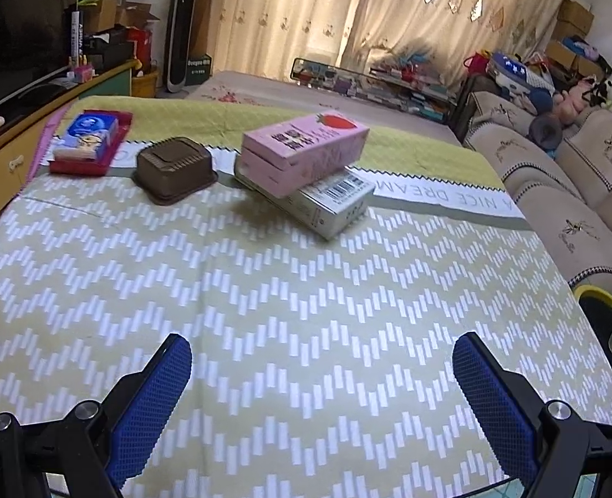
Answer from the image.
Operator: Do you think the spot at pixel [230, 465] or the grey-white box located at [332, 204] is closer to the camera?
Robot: the spot at pixel [230, 465]
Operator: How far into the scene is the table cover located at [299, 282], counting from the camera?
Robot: 0.251 m
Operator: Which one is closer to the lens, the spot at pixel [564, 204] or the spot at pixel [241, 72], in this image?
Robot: the spot at pixel [564, 204]
